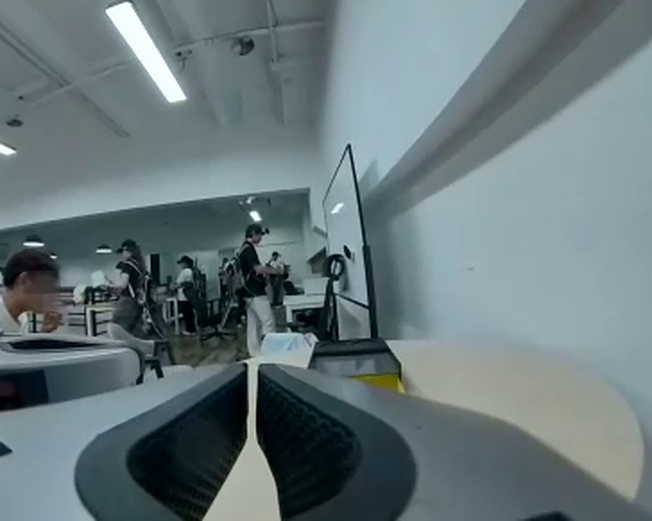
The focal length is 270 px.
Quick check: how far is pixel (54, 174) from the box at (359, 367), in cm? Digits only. 520.0
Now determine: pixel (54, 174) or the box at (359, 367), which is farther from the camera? pixel (54, 174)
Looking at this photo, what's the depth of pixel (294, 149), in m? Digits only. 3.417
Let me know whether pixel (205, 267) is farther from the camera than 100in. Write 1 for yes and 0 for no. 1
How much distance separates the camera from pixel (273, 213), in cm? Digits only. 507.7
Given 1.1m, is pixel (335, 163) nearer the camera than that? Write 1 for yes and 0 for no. 0
